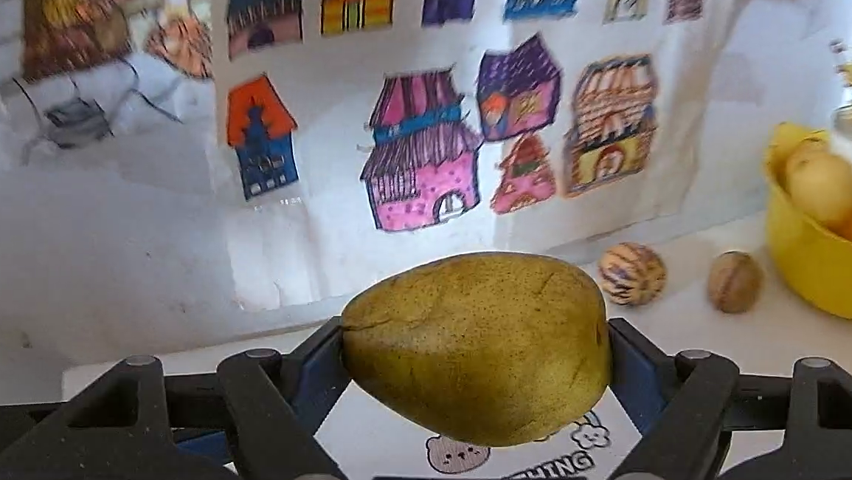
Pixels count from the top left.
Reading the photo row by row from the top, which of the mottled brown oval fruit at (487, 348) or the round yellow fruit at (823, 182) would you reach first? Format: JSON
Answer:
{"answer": "the round yellow fruit"}
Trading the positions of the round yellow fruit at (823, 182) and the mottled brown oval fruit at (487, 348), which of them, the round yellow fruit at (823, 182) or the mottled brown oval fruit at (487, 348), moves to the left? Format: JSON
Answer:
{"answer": "the round yellow fruit"}
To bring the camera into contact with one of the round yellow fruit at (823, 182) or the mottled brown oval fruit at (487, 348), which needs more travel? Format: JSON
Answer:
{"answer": "the round yellow fruit"}
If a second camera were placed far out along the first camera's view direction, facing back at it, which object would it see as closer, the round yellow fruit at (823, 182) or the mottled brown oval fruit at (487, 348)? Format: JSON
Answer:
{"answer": "the round yellow fruit"}
